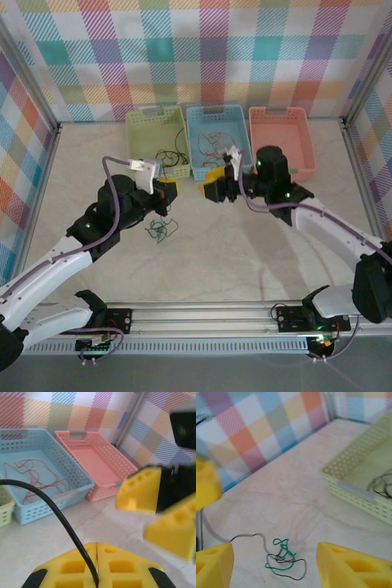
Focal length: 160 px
So is the black coil located at [382, 488] left of the fingers, or right of them? Answer: right
How far forward must the end effector still travel before its fingertips draw level with the black coil located at [382, 488]? Round it. Answer: 27 cm
